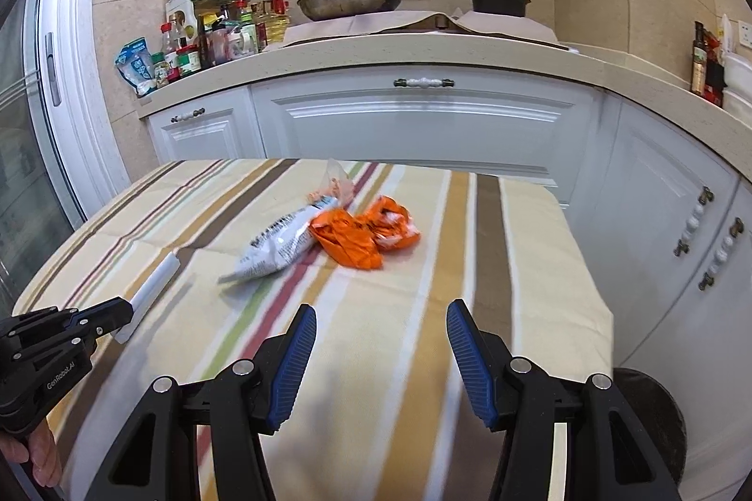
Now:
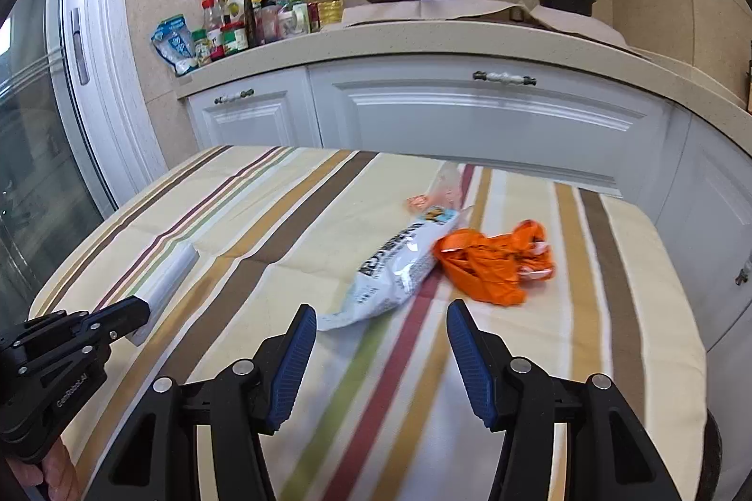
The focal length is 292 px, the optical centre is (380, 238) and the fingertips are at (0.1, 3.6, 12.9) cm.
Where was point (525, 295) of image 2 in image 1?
[383, 259]
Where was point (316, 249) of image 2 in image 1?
[234, 236]
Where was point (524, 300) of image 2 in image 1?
[383, 263]
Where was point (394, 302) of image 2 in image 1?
[272, 266]
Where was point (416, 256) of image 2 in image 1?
[295, 233]
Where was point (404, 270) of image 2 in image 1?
[285, 243]
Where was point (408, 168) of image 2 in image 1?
[320, 169]
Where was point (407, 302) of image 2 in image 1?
[288, 268]
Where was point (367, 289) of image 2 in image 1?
[249, 255]
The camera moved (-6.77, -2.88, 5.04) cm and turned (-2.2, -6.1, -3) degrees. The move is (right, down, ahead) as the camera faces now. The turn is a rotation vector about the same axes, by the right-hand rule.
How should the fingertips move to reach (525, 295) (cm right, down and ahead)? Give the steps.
Same point in image 1: (383, 259)
Lens distortion: too large to triangulate
Depth ≈ 16.8 cm
Right of the camera ≈ 9.3 cm
Down from the camera ≈ 3.7 cm
Offset = (right, down, depth) − fingertips = (9.3, 3.7, 16.8) − (0.1, 3.6, 12.9) = (9.2, 0.1, 3.9) cm
Between the fingers? no
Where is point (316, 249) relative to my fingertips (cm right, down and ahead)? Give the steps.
Same point in image 1: (234, 236)
Lens distortion: too large to triangulate
Depth ≈ 23.8 cm
Right of the camera = (x − centre x) × depth ÷ focal length = (316 − 380) × 23.8 ÷ 292 = -5.2 cm
Down from the camera = (y − centre y) × depth ÷ focal length = (249 − 238) × 23.8 ÷ 292 = 0.9 cm
Offset = (right, down, depth) − fingertips = (-5.2, 0.9, 23.8) − (0.1, 3.6, 12.9) = (-5.3, -2.7, 10.9) cm
Between the fingers? no
